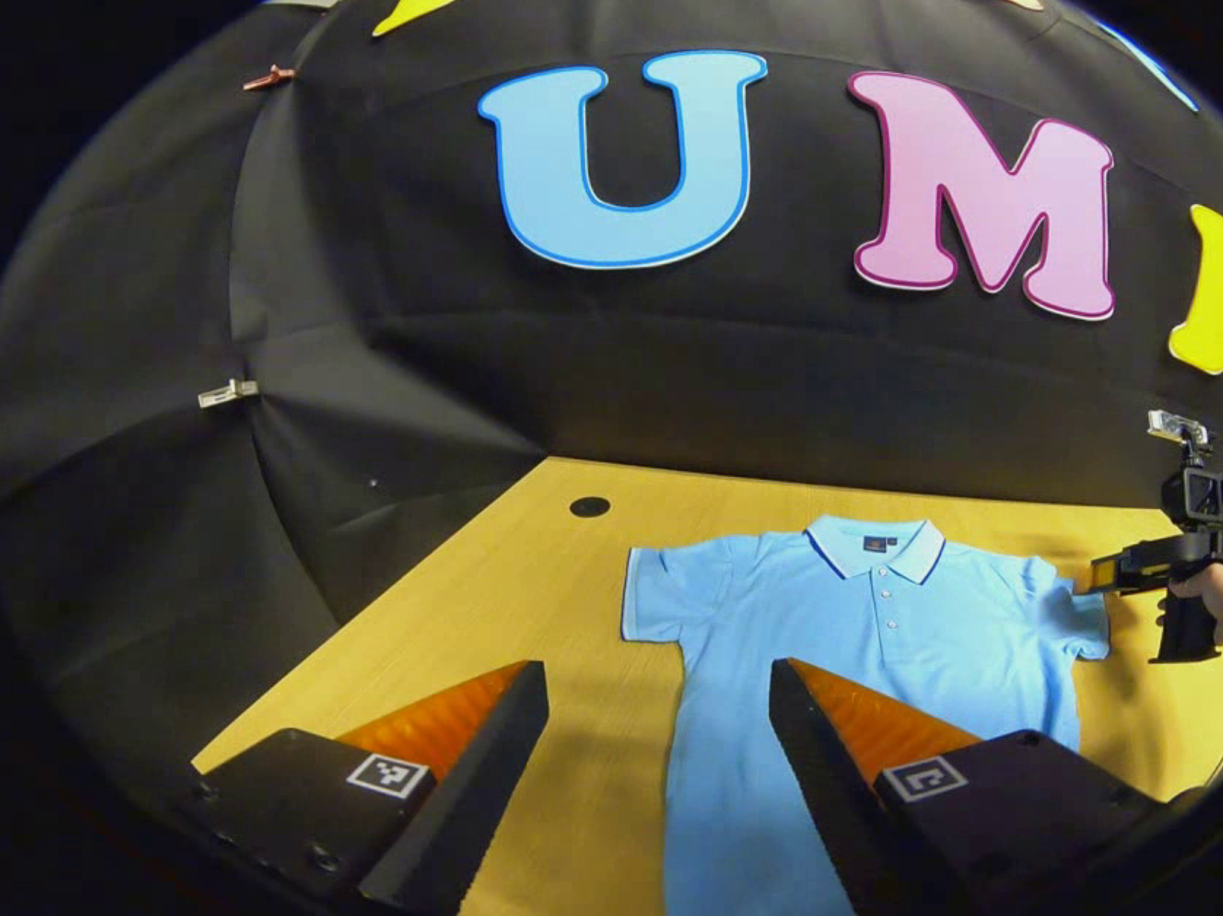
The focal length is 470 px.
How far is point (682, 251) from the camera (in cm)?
44.7
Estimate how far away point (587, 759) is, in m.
0.261
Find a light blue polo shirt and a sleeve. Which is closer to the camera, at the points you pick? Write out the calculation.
Light blue polo shirt: pixel (953, 626), depth ~ 34.9 cm
Sleeve: pixel (674, 578), depth ~ 45.1 cm
Comparison: 34.9 < 45.1
Answer: light blue polo shirt
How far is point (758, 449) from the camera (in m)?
0.609
